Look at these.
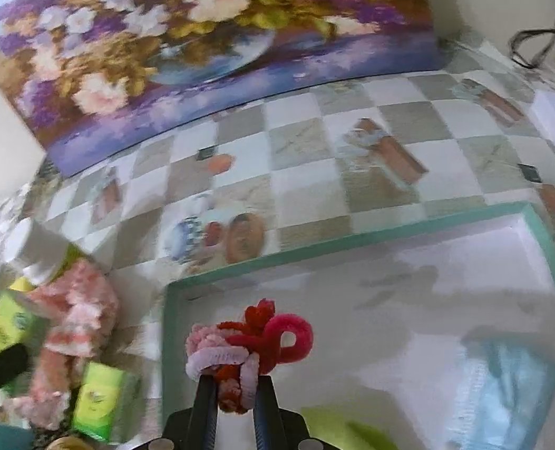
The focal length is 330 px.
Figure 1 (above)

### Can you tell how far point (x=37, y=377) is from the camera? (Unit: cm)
19.8 cm

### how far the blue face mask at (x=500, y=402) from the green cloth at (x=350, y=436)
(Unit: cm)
10.0 cm

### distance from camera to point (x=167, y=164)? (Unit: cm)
37.6 cm

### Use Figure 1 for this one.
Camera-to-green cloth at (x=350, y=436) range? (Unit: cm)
14.0 cm

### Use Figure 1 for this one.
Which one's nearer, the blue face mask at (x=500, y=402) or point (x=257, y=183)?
the blue face mask at (x=500, y=402)

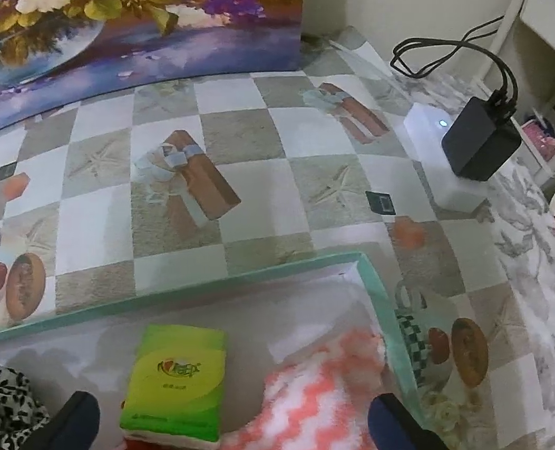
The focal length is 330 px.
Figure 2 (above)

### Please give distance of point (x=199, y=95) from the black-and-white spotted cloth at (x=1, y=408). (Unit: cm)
30.5 cm

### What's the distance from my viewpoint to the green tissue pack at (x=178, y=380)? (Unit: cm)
13.3 cm

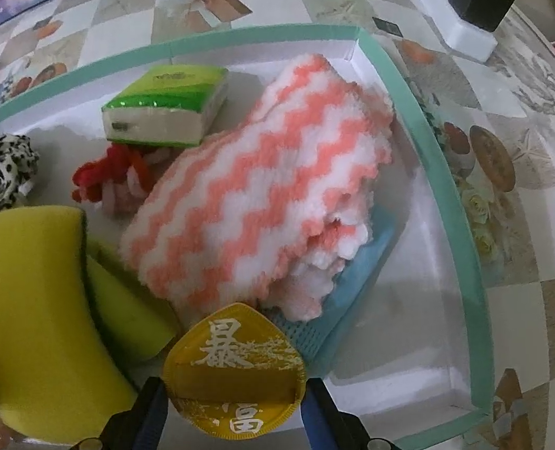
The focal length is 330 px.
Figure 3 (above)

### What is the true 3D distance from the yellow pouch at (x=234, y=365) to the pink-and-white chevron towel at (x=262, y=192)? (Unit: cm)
5.9 cm

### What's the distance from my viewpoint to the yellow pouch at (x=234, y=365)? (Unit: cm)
10.0 cm

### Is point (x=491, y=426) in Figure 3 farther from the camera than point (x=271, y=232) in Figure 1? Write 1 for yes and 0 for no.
0

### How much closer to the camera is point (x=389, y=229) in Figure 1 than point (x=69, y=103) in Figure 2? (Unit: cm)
7.3 cm

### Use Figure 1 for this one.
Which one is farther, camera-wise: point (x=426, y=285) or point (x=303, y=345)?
point (x=426, y=285)

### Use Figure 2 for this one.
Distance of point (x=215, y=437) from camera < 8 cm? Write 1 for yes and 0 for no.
0

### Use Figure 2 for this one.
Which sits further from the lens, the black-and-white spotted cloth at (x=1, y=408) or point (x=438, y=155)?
point (x=438, y=155)

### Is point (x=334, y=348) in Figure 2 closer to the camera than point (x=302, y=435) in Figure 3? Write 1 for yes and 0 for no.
0

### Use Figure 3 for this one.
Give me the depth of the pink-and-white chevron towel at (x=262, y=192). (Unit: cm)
10.8 cm

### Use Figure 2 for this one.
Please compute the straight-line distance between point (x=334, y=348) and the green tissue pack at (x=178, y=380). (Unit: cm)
8.7 cm

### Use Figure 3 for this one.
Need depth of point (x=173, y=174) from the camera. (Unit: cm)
12.6 cm

